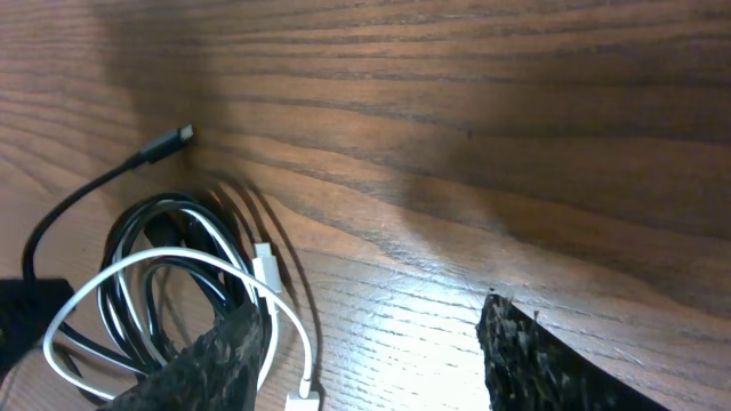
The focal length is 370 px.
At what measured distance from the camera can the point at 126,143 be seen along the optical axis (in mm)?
215

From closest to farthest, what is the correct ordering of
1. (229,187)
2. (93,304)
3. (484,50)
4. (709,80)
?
(709,80), (484,50), (229,187), (93,304)

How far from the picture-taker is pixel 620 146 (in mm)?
108

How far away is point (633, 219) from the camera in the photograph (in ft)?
0.352

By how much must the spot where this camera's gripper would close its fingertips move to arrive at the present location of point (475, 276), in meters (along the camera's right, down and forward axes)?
(0.040, -0.009, 0.034)

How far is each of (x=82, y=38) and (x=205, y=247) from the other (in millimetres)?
169

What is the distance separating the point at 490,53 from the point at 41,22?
0.301 metres

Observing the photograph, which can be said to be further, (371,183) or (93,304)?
(93,304)

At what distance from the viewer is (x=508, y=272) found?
0.406 feet

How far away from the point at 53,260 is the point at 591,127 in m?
0.332

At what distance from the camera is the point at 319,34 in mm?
152

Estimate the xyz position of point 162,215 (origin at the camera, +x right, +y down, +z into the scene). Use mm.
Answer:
(-99, 6, 182)

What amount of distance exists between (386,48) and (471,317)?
0.103 meters

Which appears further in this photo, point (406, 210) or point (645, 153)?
point (406, 210)

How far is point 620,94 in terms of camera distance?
10.7 centimetres

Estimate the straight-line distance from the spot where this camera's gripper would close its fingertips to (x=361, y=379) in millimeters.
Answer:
68

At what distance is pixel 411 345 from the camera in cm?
14.1

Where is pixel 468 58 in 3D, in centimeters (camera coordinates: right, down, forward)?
(3.6, -5.0, 12.6)

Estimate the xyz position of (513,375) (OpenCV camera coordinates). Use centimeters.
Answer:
(2.6, 3.0, 6.4)

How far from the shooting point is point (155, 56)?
19.9 cm

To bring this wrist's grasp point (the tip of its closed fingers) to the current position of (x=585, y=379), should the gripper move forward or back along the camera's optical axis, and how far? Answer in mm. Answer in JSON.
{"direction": "back", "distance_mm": 35}

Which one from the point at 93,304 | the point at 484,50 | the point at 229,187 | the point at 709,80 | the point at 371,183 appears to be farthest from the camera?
the point at 93,304

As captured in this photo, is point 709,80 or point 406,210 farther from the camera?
point 406,210

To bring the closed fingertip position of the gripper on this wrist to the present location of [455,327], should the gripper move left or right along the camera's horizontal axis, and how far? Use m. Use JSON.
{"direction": "right", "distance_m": 0.034}

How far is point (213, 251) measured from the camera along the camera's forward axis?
174 millimetres

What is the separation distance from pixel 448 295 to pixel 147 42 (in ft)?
0.671
